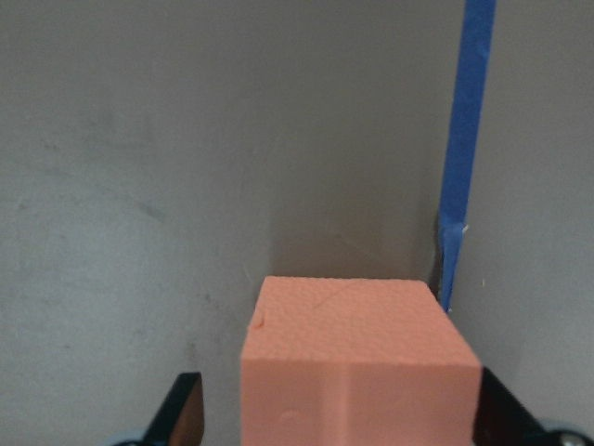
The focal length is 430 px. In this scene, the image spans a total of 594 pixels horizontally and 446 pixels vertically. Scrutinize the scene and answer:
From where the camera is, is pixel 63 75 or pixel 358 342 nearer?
pixel 358 342

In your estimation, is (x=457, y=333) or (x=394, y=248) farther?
(x=394, y=248)

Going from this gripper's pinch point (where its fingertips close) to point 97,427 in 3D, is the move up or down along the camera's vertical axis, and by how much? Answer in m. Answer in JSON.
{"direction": "down", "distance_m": 0.027}

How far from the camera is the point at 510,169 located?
0.15 m

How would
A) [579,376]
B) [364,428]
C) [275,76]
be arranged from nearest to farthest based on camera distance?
[364,428], [275,76], [579,376]

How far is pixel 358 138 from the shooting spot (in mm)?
149

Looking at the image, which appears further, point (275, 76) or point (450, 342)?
point (275, 76)

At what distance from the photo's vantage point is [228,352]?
0.17 metres

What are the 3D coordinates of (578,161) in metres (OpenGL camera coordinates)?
(0.097, 0.022, -0.148)

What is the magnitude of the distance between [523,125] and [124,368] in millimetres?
174

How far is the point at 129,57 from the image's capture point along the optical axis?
5.74 inches

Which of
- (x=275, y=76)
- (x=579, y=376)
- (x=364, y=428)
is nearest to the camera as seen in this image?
(x=364, y=428)

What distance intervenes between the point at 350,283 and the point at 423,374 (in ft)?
0.18

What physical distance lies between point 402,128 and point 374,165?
0.051 feet

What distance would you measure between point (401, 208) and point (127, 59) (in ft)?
0.35

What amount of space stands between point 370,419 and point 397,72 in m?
0.11

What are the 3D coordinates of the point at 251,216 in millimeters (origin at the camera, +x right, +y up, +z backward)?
(-17, 3, -156)

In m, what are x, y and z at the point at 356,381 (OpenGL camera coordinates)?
(0.014, -0.038, -0.104)

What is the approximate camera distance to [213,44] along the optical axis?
14.4 cm

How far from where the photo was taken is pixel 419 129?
148 mm

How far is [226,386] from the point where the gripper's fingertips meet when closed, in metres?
0.04

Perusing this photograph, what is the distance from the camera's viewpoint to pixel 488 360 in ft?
0.54

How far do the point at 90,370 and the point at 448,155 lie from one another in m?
0.16

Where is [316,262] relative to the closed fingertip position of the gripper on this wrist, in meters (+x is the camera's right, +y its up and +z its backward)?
(-0.005, 0.044, 0.001)

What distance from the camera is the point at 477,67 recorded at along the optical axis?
0.469 feet

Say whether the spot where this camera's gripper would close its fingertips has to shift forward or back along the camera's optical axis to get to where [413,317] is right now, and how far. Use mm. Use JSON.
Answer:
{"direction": "back", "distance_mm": 31}

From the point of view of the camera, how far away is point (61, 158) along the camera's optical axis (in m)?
0.15
